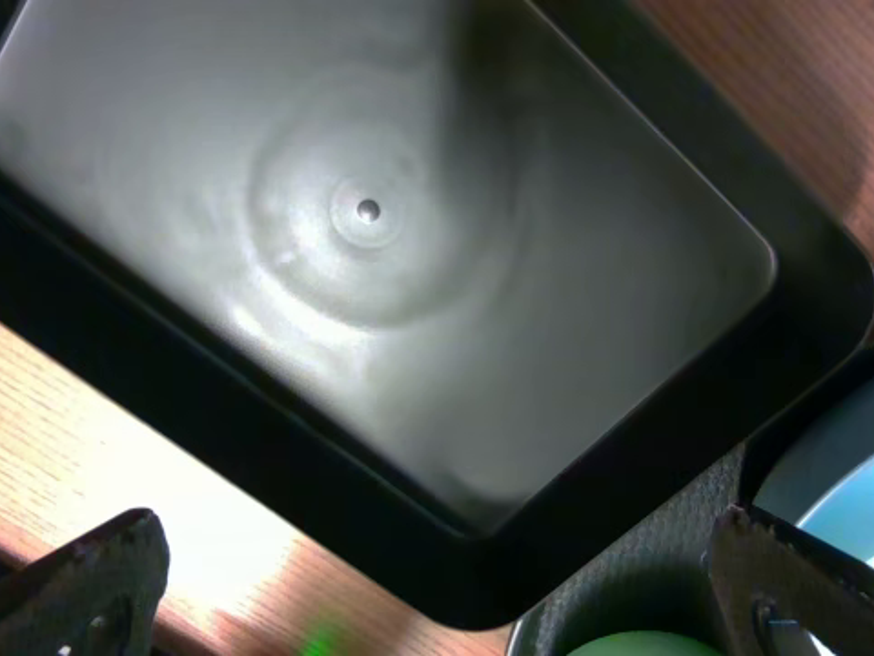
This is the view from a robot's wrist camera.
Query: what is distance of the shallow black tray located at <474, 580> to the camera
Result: 237 mm.
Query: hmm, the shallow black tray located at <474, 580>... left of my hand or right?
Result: Right.
